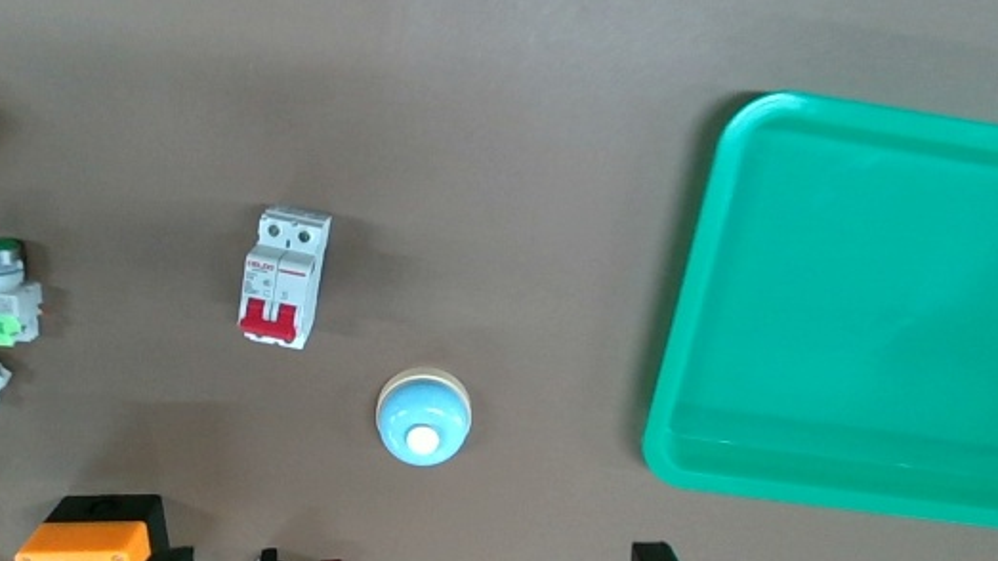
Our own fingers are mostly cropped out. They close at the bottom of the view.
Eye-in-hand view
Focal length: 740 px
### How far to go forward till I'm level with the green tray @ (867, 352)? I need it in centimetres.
Looks like 33.4 centimetres.

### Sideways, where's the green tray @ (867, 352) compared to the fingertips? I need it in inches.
It's 11.4 inches to the right.

